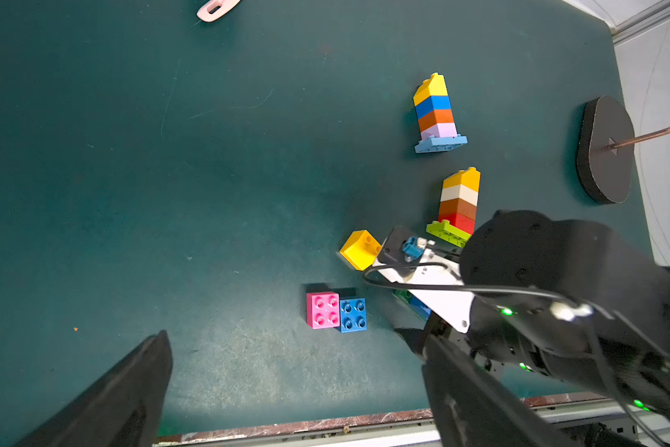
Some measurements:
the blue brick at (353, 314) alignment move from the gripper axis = 2.4 in right and 5.9 in down
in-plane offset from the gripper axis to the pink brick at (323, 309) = 1.0 in right and 5.4 in down
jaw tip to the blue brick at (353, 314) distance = 8.7 in
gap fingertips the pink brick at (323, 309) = 7.9 in
